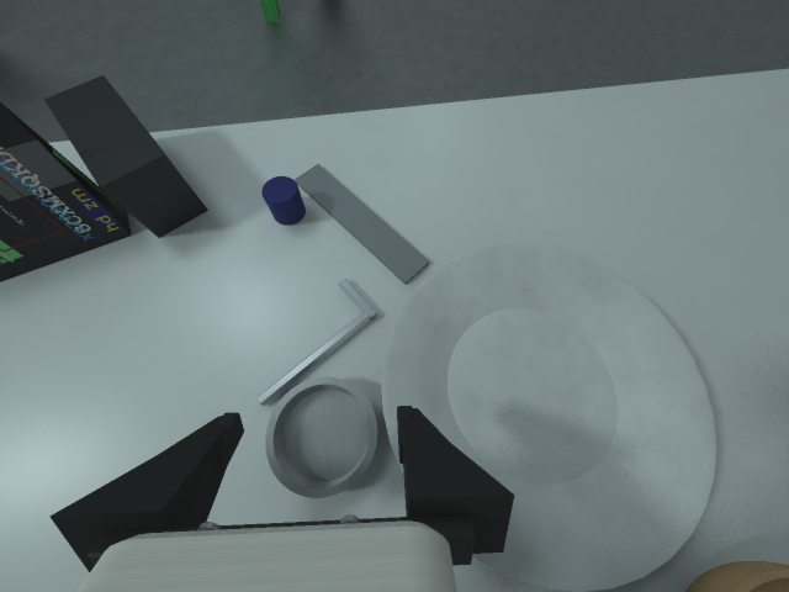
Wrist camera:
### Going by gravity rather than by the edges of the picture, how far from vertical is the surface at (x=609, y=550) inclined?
~63 deg.

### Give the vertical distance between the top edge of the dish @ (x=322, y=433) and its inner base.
~0.4 inches.

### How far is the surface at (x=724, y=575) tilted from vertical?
~9 deg.

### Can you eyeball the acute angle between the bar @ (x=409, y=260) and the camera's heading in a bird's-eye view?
~48 deg.

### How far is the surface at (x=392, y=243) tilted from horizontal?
~0 deg.

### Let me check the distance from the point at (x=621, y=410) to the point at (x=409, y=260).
~5.9 inches.

